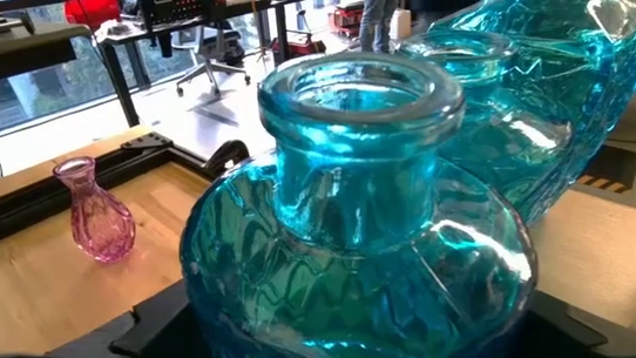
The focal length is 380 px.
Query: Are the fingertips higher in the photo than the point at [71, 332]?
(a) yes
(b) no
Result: (a)
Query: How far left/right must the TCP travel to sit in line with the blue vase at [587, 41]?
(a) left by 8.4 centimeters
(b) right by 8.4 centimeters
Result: (b)
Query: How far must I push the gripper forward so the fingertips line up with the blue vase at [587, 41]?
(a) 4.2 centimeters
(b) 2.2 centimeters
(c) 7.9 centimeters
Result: (a)
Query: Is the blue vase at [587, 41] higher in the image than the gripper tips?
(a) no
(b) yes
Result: (b)
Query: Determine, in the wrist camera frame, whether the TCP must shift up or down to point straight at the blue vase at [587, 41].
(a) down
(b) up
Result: (b)
